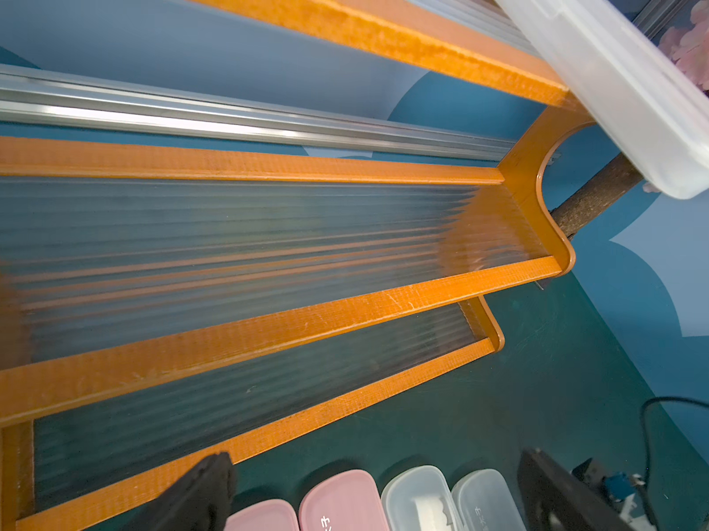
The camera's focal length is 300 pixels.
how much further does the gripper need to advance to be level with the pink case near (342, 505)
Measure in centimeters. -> 9.3 cm
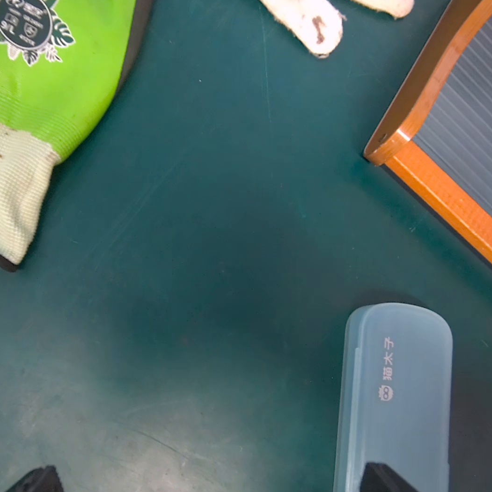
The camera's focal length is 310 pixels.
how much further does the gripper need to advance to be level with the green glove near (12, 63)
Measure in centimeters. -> 13.6 cm
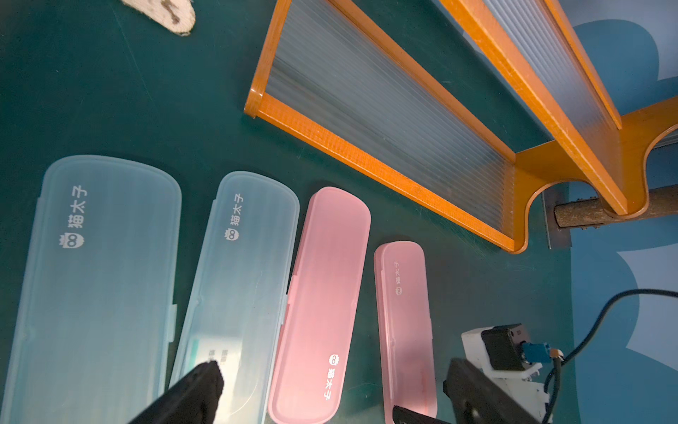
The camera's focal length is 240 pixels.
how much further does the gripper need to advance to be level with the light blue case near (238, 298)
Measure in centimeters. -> 8.9 cm
